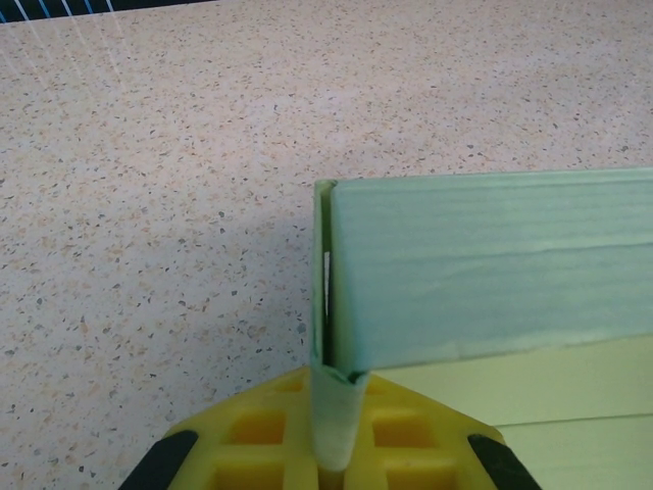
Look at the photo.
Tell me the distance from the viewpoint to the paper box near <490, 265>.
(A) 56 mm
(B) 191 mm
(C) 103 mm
A
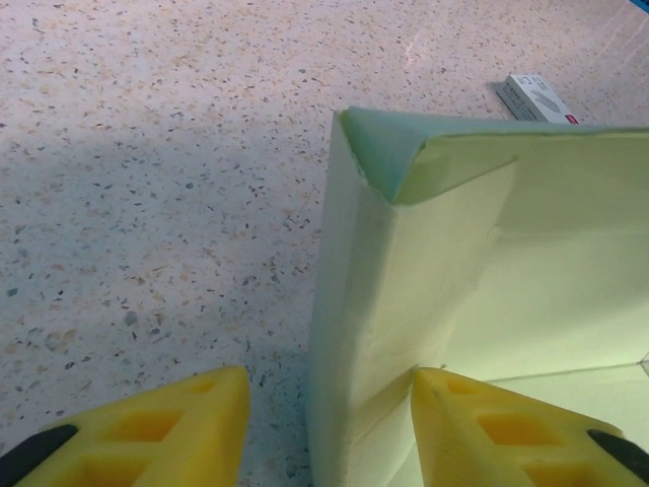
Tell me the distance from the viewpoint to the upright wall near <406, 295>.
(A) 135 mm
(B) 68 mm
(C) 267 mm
B
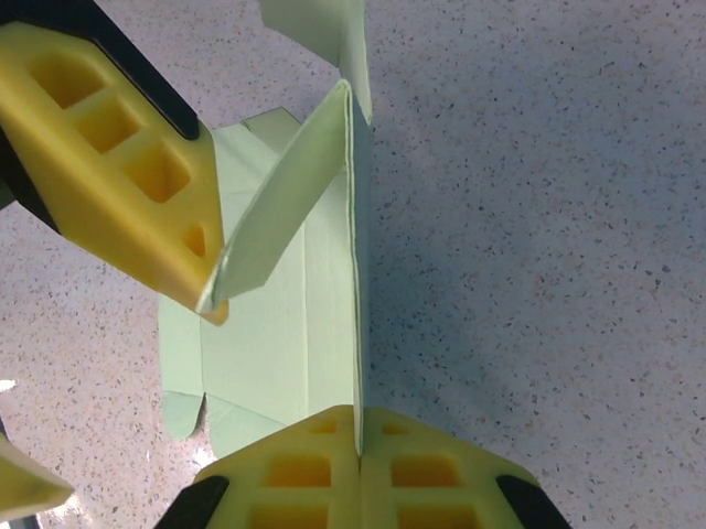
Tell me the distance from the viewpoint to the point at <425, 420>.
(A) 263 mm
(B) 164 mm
A
